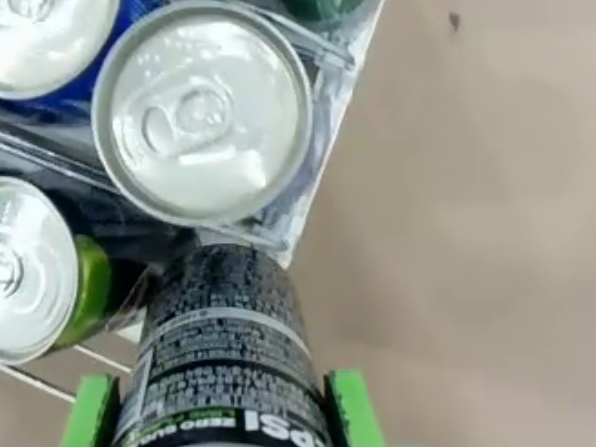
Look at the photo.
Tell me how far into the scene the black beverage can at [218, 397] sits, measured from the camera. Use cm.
11.8 centimetres

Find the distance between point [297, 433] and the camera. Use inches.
4.5 inches

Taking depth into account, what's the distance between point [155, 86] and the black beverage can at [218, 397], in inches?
2.9 inches

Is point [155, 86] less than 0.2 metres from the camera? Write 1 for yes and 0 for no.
1

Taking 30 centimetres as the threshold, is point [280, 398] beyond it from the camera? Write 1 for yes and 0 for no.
0

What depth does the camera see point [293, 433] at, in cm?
11.4 centimetres

